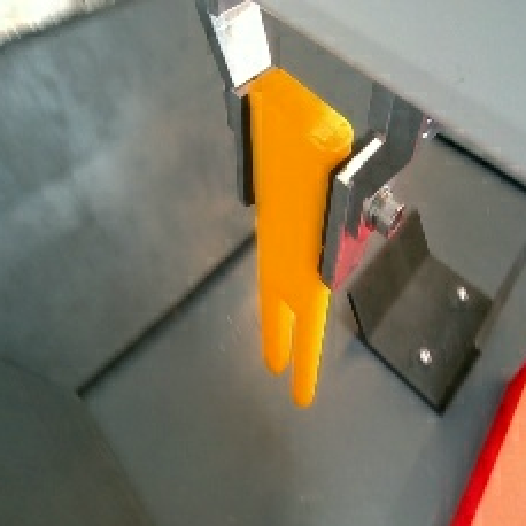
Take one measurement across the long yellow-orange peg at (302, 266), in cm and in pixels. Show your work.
Real size ≈ 14.5 cm
Edges: (302, 86), (302, 405)
Size in the image = 405 − 86 = 319 px
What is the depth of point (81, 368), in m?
0.296
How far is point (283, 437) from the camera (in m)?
0.289
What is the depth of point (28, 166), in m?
0.284
